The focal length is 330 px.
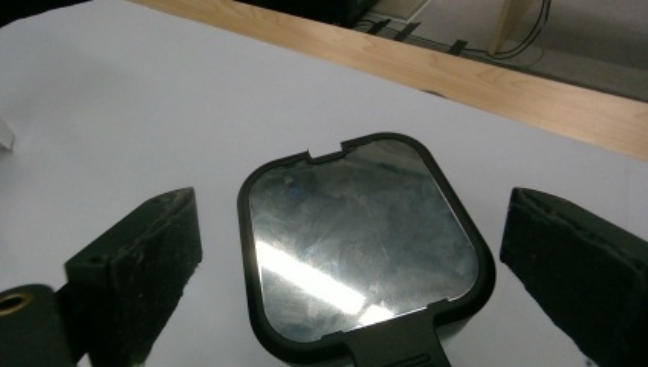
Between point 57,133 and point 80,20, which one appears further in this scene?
point 80,20

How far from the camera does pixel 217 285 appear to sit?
19.5cm

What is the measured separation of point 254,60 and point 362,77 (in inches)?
4.51

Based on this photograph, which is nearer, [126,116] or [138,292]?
[138,292]

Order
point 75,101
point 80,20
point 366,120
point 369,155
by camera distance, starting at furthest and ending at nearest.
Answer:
point 80,20, point 75,101, point 366,120, point 369,155

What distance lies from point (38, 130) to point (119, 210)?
151 mm

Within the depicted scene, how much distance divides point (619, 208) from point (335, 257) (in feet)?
0.637

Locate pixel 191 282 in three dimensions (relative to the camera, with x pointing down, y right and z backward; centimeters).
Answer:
(5.9, -7.8, -19.8)

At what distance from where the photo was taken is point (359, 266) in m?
0.102

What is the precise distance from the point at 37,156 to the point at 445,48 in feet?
4.724

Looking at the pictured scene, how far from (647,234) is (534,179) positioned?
0.201 ft

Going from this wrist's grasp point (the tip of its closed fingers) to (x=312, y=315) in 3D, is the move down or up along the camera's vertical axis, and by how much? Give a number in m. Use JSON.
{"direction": "down", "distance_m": 0.031}

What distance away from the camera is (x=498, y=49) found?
1.365 metres

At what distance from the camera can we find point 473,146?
0.236 meters

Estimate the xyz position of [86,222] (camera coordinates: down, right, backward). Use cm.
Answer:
(2.8, -16.8, -23.4)

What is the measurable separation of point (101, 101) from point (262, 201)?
293mm

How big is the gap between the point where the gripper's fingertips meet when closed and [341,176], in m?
0.014

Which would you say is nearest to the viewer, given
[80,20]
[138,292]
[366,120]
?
[138,292]

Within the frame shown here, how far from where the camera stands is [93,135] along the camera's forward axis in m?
0.292

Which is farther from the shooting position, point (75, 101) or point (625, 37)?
point (625, 37)

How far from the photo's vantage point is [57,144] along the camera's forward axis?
29.0 cm

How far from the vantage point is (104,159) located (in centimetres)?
27.1

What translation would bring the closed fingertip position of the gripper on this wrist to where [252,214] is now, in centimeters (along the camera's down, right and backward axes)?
(0.5, -3.4, -0.4)

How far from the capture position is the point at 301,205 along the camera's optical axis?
0.117 m

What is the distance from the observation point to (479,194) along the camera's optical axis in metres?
0.212

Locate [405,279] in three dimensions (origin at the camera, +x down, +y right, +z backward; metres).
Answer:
(0.028, 0.024, -0.098)

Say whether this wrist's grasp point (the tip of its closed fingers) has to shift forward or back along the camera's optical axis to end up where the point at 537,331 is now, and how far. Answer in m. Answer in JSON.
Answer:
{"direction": "forward", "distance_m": 0.049}
